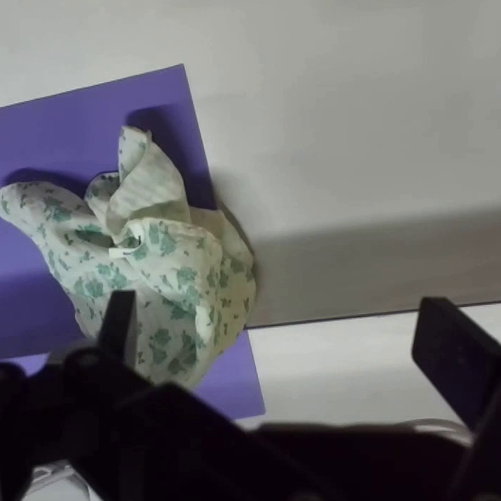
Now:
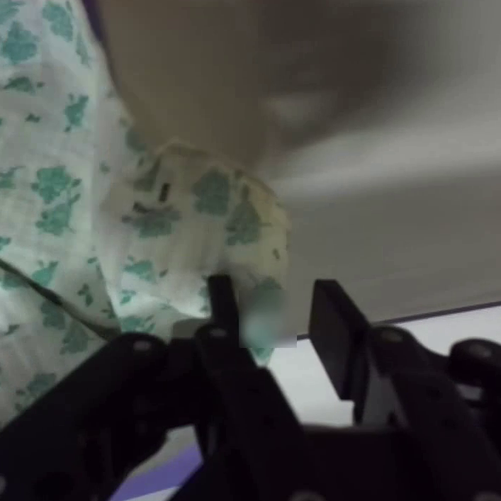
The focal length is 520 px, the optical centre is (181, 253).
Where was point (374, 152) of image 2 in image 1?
[360, 206]
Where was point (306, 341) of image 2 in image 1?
[326, 323]
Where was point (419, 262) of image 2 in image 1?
[399, 274]
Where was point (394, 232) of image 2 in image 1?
[379, 254]
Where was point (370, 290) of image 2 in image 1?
[367, 291]
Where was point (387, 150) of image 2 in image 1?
[368, 205]
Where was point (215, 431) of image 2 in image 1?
on the gripper
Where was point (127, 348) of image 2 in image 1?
on the gripper
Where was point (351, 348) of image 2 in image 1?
on the gripper
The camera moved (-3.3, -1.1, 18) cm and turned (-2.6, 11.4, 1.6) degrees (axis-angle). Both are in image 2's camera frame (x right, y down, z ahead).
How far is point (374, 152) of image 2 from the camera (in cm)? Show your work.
Match in image 1: (360, 206)
Lens distortion: small
Corrected for the turn = (360, 206) rotated by (2.6, -11.4, -1.6) degrees = (249, 181)
Parallax in x = 249 - 374 = -125 px
Pixels from centre = 249 - 181 = 68 px
Depth = (focal length × move right - pixels from centre × move ahead) / parallax = (520 × (-3.3) - 68 × 18) / (-125) = (-1716 - 1224) / (-125) = -2940 / (-125) = 23.5 cm
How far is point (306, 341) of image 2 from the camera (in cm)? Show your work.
Match in image 1: (326, 323)
Lens distortion: small
Corrected for the turn = (326, 323) rotated by (2.6, -11.4, -1.6) degrees = (220, 295)
Parallax in x = 220 - 306 = -86 px
Pixels from centre = 220 - 181 = 39 px
Depth = (focal length × move right - pixels from centre × move ahead) / parallax = (520 × (-3.3) - 39 × 18) / (-86) = (-1716 - 702) / (-86) = -2418 / (-86) = 28.1 cm
